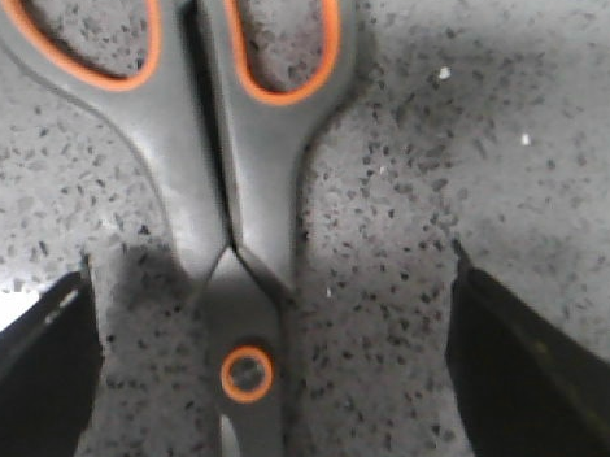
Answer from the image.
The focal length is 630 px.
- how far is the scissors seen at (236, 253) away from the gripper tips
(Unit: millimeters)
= 22
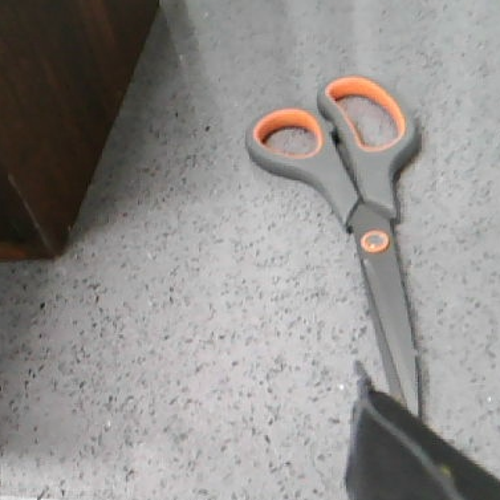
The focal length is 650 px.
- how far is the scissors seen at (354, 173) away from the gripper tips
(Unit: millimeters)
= 213
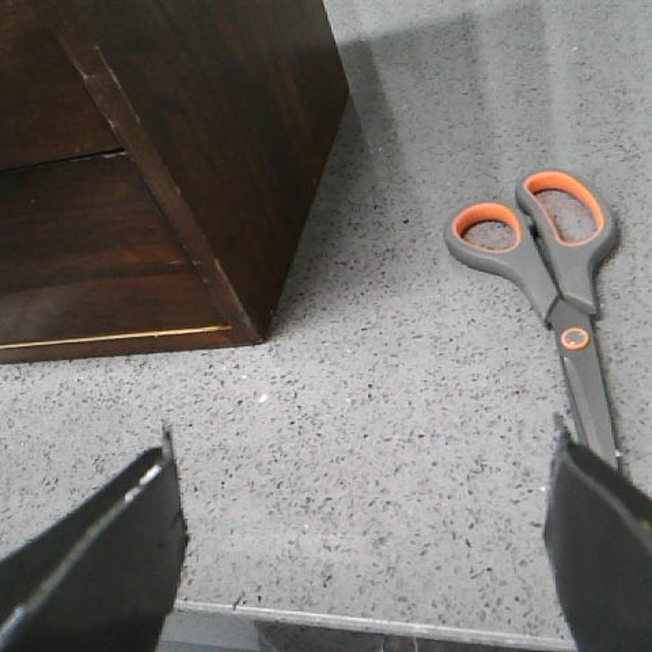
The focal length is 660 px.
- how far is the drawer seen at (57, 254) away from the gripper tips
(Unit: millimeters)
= 243
